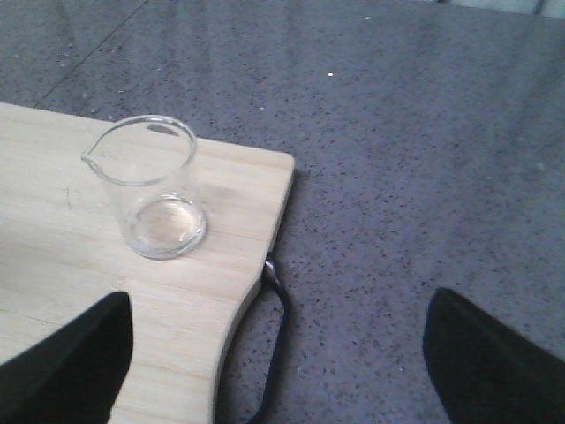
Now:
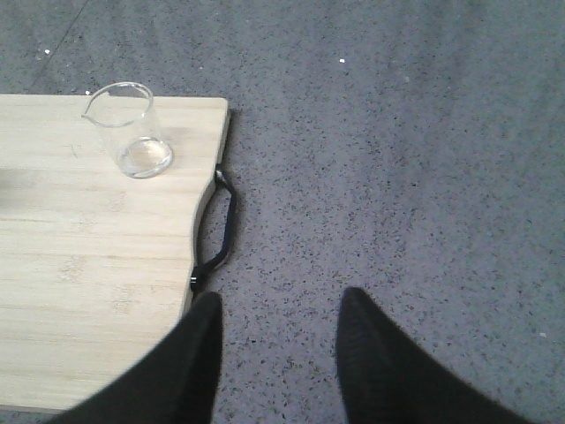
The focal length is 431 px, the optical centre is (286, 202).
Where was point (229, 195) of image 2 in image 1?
[279, 305]
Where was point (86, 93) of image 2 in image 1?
[109, 118]
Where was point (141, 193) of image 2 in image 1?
[149, 283]
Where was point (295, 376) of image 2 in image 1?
out of view
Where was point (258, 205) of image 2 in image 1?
[321, 329]
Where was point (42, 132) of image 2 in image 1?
[35, 162]
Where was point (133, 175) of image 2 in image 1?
[143, 253]
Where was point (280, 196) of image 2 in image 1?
[356, 319]
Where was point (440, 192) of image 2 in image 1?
out of view
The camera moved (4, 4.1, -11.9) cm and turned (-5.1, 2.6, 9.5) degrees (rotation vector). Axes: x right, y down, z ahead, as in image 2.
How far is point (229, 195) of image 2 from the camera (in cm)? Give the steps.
Same point in image 1: (279, 305)
Lens distortion: small
Without the rotation = (279, 305) rotated by (5.1, -2.6, -9.5) degrees = (273, 267)
Parallax in y = 267 - 195 = 72 px
Pixels from centre = 267 - 202 = 65 px
Depth = (focal length * move down - pixels from centre * move ahead) / parallax = (431 * 4.1 - 65 * (-11.9)) / 72 = (1767.1 - (-773.5)) / 72 = 2540.6 / 72 = 35.3 cm
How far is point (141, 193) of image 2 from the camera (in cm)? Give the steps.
Same point in image 1: (149, 283)
Lens distortion: small
Without the rotation = (149, 283) rotated by (5.1, -2.6, -9.5) degrees = (142, 268)
Parallax in y = 268 - 193 = 75 px
Pixels from centre = 268 - 202 = 66 px
Depth = (focal length * move down - pixels from centre * move ahead) / parallax = (431 * 4.1 - 66 * (-11.9)) / 75 = (1767.1 - (-785.4)) / 75 = 2552.5 / 75 = 34.0 cm
